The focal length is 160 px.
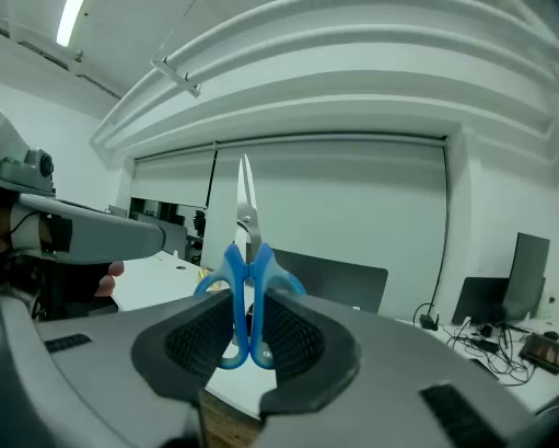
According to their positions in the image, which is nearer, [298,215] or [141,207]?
[298,215]

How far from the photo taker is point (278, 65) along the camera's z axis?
2.726ft

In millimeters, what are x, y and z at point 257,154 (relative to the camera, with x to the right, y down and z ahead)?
(-164, -544, 1221)

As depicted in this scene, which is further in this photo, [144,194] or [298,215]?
[144,194]

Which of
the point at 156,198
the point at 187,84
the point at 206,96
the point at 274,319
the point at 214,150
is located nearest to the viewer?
the point at 274,319

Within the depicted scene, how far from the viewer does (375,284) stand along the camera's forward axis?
0.705 metres

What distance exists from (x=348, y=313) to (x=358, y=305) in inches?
32.03

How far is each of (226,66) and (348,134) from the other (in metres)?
0.880

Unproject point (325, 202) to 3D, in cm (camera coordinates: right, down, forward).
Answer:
(29.7, -13.8, 105.0)

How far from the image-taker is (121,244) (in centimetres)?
7.9

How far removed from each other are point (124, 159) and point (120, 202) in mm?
661

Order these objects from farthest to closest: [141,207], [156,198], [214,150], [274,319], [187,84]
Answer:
[141,207]
[156,198]
[214,150]
[187,84]
[274,319]

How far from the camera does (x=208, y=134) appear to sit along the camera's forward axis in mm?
1190

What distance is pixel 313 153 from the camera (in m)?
1.085

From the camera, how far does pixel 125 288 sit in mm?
516

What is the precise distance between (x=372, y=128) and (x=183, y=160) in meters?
1.750

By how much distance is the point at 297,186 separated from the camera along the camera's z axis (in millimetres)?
1114

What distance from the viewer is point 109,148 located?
171.0 centimetres

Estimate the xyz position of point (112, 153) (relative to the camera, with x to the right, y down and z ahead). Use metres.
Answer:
(-2.820, -1.174, 1.790)

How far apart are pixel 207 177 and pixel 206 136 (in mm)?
380

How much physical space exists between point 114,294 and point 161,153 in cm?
182.2

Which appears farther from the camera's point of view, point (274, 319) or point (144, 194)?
point (144, 194)

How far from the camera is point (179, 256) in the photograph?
107.8cm
